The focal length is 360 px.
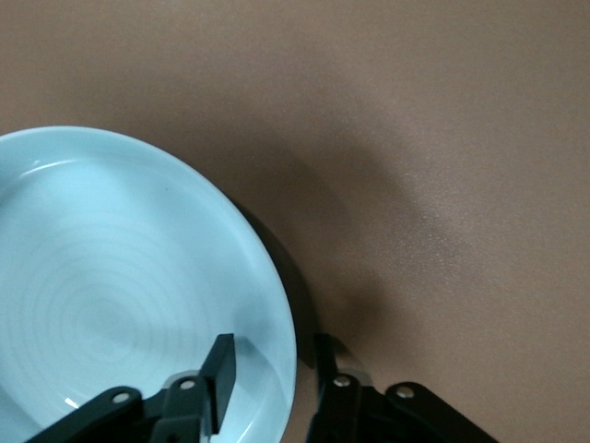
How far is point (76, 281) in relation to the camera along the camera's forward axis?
0.541ft

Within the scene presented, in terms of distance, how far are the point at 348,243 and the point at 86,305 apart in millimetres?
125

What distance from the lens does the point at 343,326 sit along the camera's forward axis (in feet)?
0.511

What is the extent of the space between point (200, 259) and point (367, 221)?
0.073 meters

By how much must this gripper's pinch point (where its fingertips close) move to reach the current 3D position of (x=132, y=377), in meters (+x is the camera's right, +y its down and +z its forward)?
(-0.067, 0.014, 0.004)

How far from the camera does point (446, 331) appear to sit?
150 mm

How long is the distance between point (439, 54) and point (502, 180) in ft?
0.181

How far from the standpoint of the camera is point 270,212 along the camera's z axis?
15.3 centimetres

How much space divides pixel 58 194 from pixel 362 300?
0.144 metres

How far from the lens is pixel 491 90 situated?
0.450 ft

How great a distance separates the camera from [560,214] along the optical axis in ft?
0.459

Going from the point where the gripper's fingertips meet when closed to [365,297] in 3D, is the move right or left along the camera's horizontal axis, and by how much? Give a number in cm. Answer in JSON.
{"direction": "right", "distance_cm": 4.0}

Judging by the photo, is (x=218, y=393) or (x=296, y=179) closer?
(x=218, y=393)

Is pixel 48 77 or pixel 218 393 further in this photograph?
pixel 48 77

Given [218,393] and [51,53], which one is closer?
[218,393]

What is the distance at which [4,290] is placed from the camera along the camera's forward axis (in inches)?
6.69

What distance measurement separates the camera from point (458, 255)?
146 millimetres

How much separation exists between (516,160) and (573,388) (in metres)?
0.098

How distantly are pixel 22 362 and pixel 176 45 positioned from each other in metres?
0.167

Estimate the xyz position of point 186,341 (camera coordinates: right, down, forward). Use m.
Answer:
(-0.050, 0.053, 0.160)

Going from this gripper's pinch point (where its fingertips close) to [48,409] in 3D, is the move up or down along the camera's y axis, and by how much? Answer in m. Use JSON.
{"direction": "down", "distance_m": 0.032}

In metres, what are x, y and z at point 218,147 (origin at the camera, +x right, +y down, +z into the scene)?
(-0.034, -0.032, 0.152)

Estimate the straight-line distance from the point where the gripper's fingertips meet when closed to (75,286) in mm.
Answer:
98

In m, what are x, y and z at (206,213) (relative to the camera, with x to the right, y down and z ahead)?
(-0.039, -0.004, 0.153)

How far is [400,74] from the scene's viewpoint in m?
0.140
